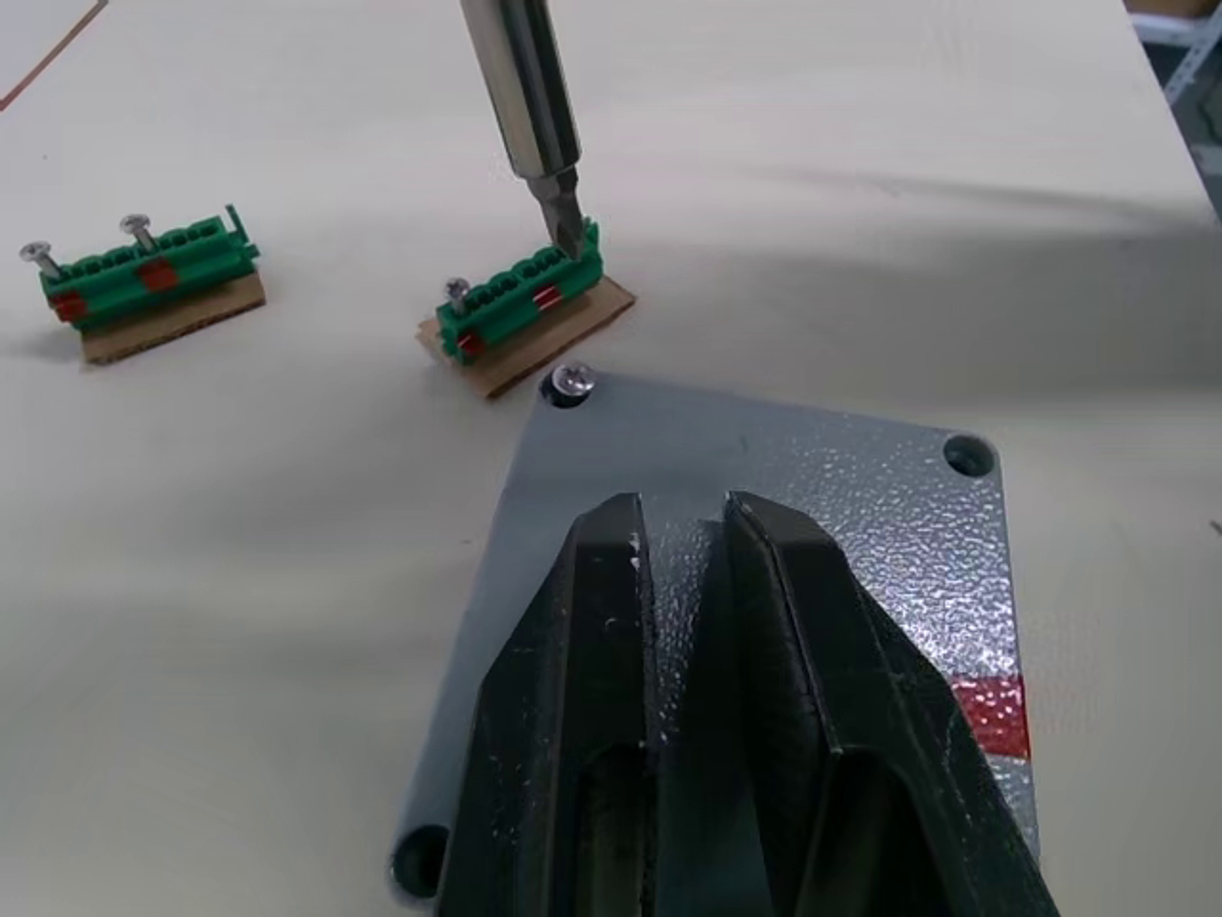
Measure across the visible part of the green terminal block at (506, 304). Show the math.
True size ≈ 4.6 cm
Edges: (442, 342), (598, 250)
Size in the image = √((598 - 442)² + (342 - 250)²) = 181 px
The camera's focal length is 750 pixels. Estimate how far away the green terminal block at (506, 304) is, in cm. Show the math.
Depth = focal length · true size / size in the image = 750 · 4.6 / 181 = 19.1 cm
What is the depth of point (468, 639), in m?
0.090
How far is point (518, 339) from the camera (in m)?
0.190
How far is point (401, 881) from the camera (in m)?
0.077
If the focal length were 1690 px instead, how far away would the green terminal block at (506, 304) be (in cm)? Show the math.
Depth = focal length · true size / size in the image = 1690 · 4.6 / 181 = 43.0 cm
